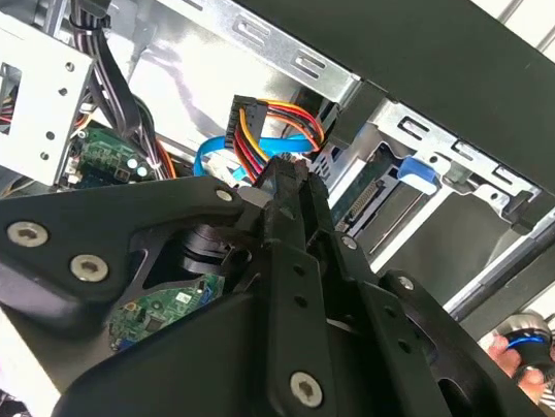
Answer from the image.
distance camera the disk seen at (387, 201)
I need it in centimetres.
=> ~19.1 cm
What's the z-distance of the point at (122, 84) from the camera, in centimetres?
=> ~18.8 cm
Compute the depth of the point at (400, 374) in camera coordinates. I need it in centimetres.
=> ~7.9 cm
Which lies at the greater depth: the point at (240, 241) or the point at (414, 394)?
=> the point at (240, 241)
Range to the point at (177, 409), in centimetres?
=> ~6.1 cm
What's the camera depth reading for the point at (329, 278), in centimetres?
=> ~12.1 cm
